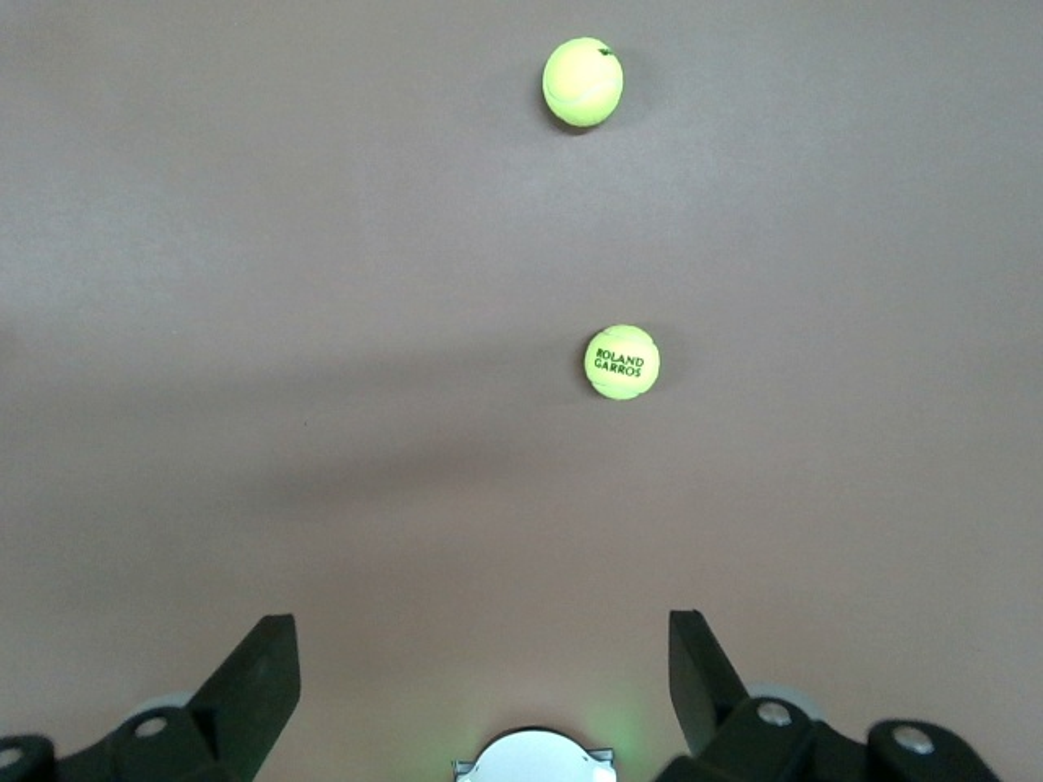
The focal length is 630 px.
Question: Across, is the yellow-green tennis ball at pixel [584, 72] bigger than 9.8 centimetres?
Answer: no

Question: Camera distance of the yellow-green tennis ball at pixel [584, 72]?
Answer: about 51.1 centimetres

